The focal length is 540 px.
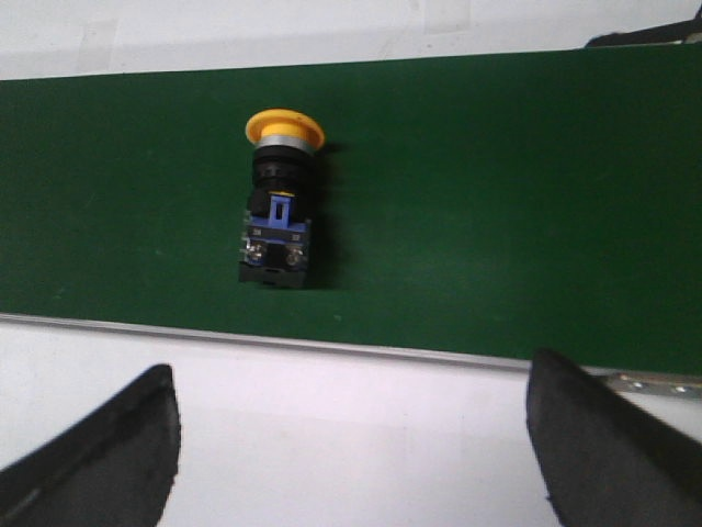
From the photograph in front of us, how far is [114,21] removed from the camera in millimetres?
441

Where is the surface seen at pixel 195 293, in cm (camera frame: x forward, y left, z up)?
(27.8, 7.8, -2.2)

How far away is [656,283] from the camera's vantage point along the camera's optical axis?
227 millimetres

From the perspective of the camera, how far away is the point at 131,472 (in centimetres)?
9.2

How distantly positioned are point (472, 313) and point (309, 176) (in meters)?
0.097

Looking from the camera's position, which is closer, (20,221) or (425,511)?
(425,511)

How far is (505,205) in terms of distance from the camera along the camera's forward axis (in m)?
0.252

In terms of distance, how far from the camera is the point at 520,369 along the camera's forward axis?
295 millimetres

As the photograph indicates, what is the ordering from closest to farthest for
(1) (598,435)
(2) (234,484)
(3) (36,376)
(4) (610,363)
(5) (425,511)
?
(1) (598,435), (4) (610,363), (5) (425,511), (2) (234,484), (3) (36,376)

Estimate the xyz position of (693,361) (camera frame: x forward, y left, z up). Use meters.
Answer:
(0.216, -0.137, -0.044)

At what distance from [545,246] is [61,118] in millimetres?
291

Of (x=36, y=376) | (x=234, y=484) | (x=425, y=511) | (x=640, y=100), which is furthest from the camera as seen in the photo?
(x=36, y=376)

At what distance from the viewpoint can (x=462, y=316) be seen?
0.797 ft

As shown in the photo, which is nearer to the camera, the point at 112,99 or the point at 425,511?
the point at 425,511

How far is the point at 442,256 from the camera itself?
253 mm

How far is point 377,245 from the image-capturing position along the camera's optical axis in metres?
0.262

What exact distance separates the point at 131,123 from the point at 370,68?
0.473ft

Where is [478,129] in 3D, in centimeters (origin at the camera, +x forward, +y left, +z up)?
(26.6, -6.4, 6.0)

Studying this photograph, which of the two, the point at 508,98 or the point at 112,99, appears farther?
the point at 112,99

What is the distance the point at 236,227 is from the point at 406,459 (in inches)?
6.13

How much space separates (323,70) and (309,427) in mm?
202

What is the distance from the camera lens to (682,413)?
0.898 ft

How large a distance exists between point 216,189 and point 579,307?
0.190 meters
